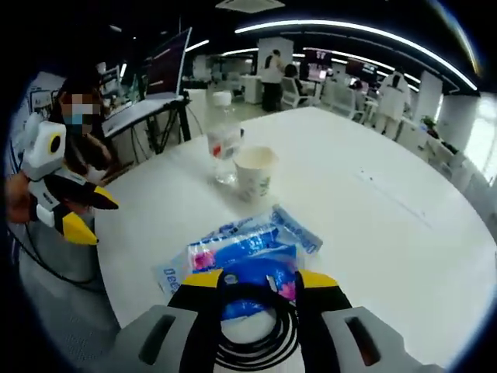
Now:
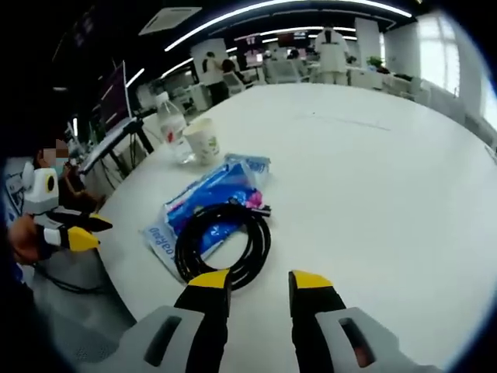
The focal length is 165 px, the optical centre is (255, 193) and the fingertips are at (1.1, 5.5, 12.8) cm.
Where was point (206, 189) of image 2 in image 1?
[243, 251]
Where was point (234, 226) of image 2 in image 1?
[263, 307]
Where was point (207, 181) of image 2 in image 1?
[247, 239]
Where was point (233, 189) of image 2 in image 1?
[274, 266]
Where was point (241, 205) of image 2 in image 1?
[277, 292]
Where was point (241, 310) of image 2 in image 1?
out of view
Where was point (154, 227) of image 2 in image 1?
[170, 267]
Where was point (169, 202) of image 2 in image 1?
[194, 243]
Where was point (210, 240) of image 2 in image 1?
[234, 311]
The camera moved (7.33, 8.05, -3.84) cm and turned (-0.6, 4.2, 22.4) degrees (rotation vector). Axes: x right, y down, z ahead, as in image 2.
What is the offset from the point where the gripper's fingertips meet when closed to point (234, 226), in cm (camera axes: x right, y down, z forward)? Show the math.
Match in image 1: (263, 307)
Lens distortion: too large to triangulate
Estimated depth ≈ 20.3 cm
Right of the camera = (x - centre x) * depth / focal length = (234 - 255) * 20.3 / 165 = -2.6 cm
Down from the camera = (y - centre y) * depth / focal length = (226 - 193) * 20.3 / 165 = 4.1 cm
From the fingertips = (right, down, depth) - fingertips = (-2.6, 4.1, 20.3) - (1.1, 5.5, 12.8) = (-3.7, -1.4, 7.5) cm
Between the fingers? no
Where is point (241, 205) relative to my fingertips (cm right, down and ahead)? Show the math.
Match in image 1: (277, 292)
Lens distortion: too large to triangulate
Estimated depth ≈ 20.1 cm
Right of the camera = (x - centre x) * depth / focal length = (241 - 255) * 20.1 / 165 = -1.7 cm
Down from the camera = (y - centre y) * depth / focal length = (205 - 193) * 20.1 / 165 = 1.5 cm
From the fingertips = (right, down, depth) - fingertips = (-1.7, 1.5, 20.1) - (1.1, 5.5, 12.8) = (-2.8, -4.0, 7.3) cm
Between the fingers? no
